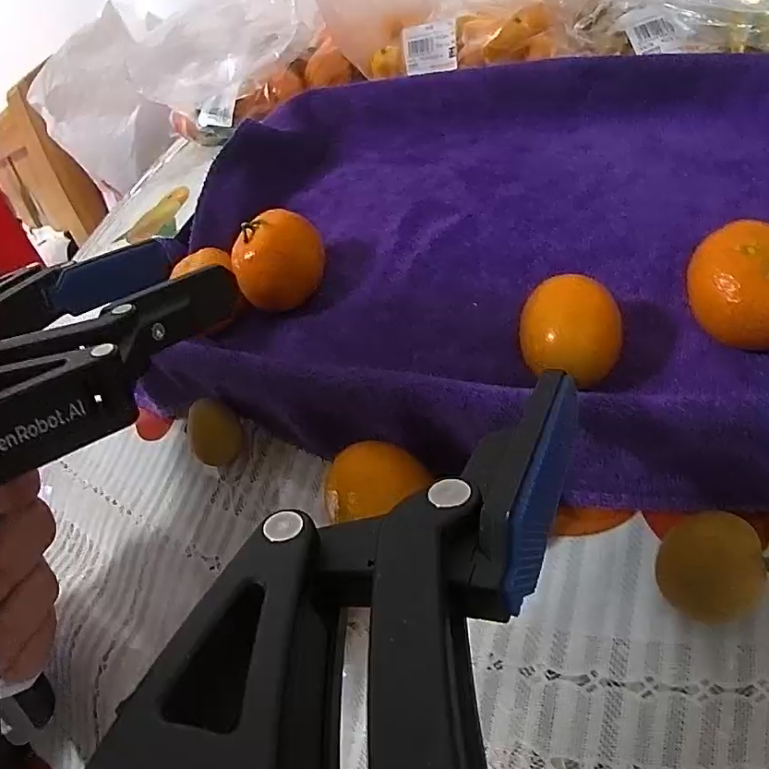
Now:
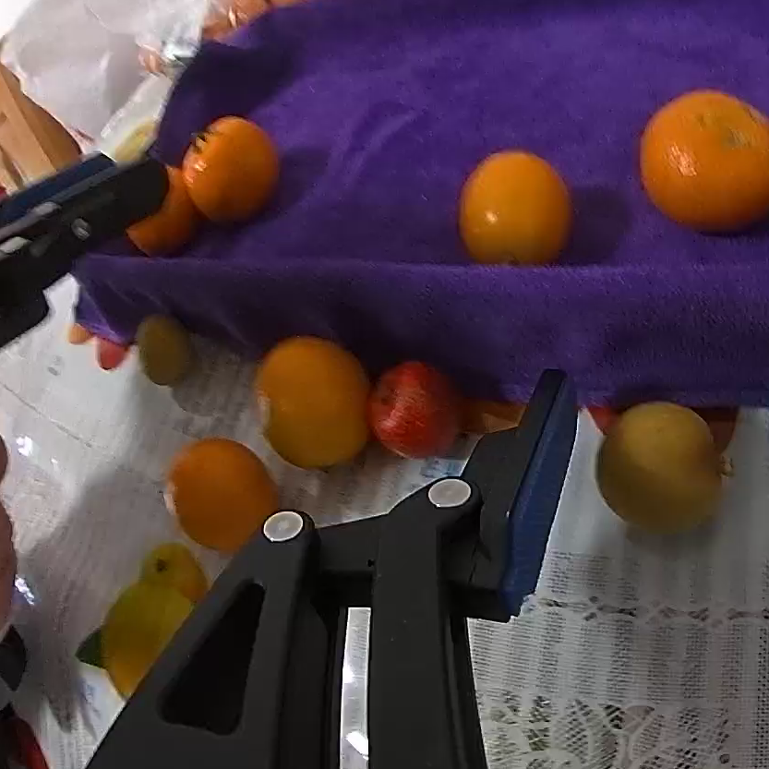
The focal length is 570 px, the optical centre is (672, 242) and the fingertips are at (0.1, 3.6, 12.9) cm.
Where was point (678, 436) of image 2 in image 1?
[732, 543]
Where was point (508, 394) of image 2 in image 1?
[568, 500]
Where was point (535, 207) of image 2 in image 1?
[591, 328]
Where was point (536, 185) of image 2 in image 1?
[592, 307]
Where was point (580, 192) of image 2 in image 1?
[628, 309]
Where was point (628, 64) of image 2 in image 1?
[665, 176]
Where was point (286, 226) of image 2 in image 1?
[335, 321]
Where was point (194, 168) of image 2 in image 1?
[242, 256]
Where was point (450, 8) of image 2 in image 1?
[490, 107]
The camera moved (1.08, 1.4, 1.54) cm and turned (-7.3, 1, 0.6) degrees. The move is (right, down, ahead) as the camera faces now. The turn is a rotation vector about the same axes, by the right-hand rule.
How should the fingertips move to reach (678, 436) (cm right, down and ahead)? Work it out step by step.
Same point in image 1: (732, 543)
Lens distortion: too large to triangulate
Estimated depth ≈ 10.8 cm
Right of the camera = (x - centre x) · depth / focal length = (678 - 672) · 10.8 / 570 = 0.1 cm
Down from the camera = (y - centre y) · depth / focal length = (436 - 242) · 10.8 / 570 = 3.7 cm
From the fingertips = (right, down, depth) - fingertips = (0.1, 3.7, 10.8) - (0.1, 3.6, 12.9) = (0.0, 0.1, -2.1) cm
Between the fingers? yes
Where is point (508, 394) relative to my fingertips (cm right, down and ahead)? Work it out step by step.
Same point in image 1: (568, 500)
Lens distortion: large, but it has little effect on this depth
Corrected for the turn = (568, 500) rotated by (7.3, -1, -0.6) degrees = (565, 419)
Shift in x = 565 - 508 = 57 px
Pixels from centre = 565 - 672 = -107 px
Depth = (focal length · move right - pixels from centre · move ahead) / shift = (570 · 1.08 - (-107) · 1.54) / 57 = (615.6 - (-164.78)) / 57 = 780.38 / 57 = 13.7 cm
Right of the camera ≈ -4.2 cm
Down from the camera ≈ 3.9 cm
From the fingertips = (right, down, depth) - fingertips = (-4.2, 3.9, 13.7) - (0.1, 3.6, 12.9) = (-4.3, 0.3, 0.8) cm
Between the fingers? maybe
